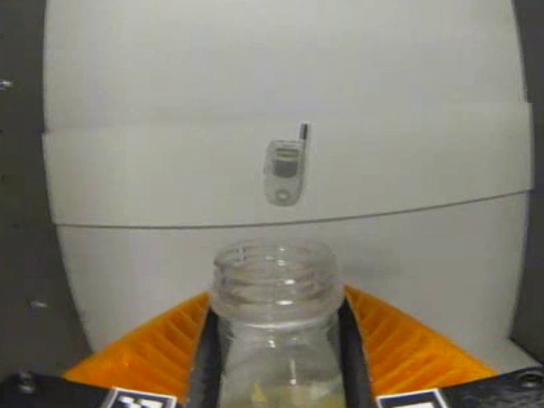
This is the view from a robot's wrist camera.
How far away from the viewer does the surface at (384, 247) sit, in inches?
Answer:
10.3 in
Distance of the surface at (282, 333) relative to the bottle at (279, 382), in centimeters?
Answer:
1.7 cm
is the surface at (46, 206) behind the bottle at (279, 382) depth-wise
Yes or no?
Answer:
yes
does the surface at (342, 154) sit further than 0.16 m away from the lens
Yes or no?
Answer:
yes
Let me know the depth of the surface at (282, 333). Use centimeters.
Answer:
11.7 cm
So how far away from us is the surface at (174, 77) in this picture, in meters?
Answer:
0.244 m
